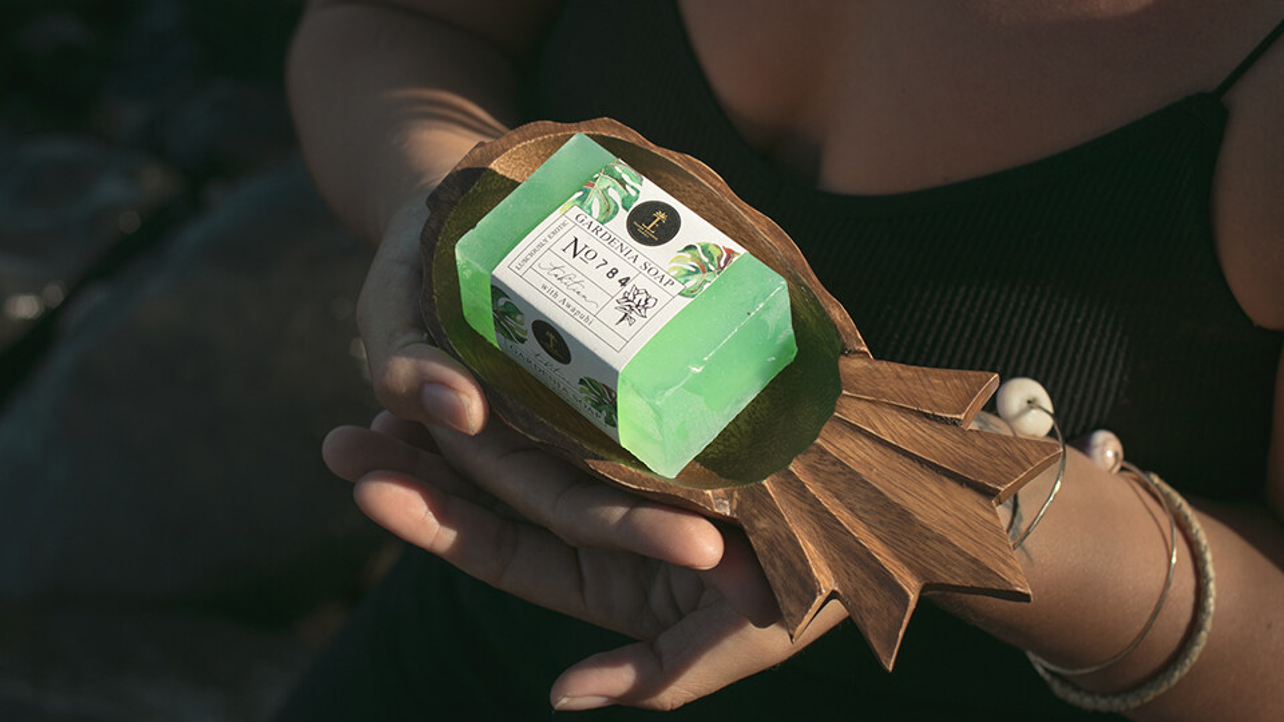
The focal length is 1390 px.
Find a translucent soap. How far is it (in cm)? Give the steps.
Position in the image: (625, 304)
Edges: (496, 207), (751, 400)
Apparent span = sqrt((751 - 496)^2 + (400 - 207)^2) = 320 px
Real span: about 8.4 cm
Depth = focal length * real span / apparent span = 1390 * 8.4 / 320 = 36.5 cm
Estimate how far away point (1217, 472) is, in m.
0.413
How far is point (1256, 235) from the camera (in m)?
0.360
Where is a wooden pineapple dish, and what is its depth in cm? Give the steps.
Position in the image: (801, 445)
Edges: (438, 189), (1026, 595)
Apparent span = sqrt((1026 - 438)^2 + (595 - 189)^2) = 715 px
Real span: about 18.6 cm
Depth = focal length * real span / apparent span = 1390 * 18.6 / 715 = 36.2 cm
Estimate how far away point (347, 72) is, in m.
0.492
